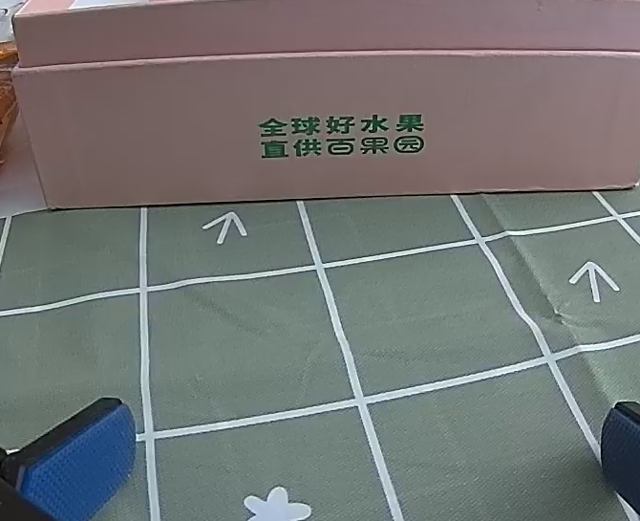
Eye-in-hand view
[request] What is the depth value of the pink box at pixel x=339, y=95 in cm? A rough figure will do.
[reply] Around 20 cm
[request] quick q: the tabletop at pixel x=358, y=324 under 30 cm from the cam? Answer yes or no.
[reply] Yes
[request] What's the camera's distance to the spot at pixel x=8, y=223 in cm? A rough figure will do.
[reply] Around 22 cm
